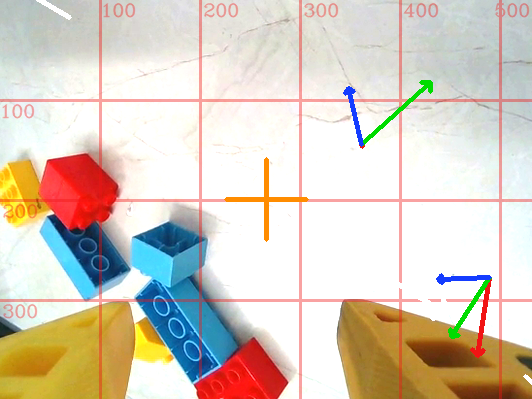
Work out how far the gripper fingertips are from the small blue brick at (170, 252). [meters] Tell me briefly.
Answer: 0.124 m in a straight line.
